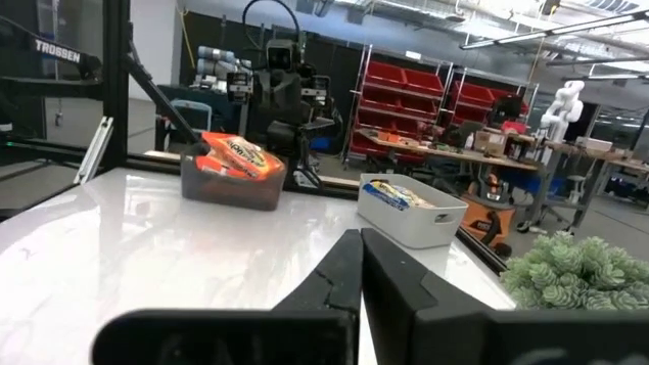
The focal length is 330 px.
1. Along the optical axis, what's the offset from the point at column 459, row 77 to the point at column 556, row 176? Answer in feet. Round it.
-4 ft
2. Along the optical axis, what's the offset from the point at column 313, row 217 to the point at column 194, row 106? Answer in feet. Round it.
6 ft
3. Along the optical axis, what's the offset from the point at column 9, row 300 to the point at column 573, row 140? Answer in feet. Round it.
10 ft
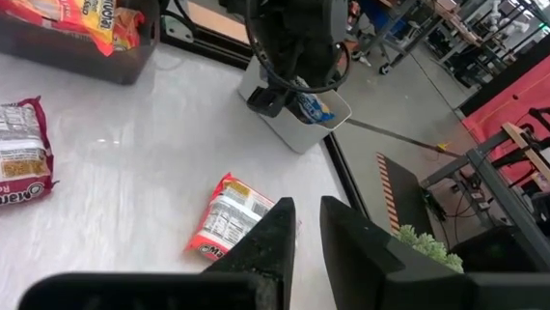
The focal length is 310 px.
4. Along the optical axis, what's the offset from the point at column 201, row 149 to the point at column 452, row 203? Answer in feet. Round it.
8 ft
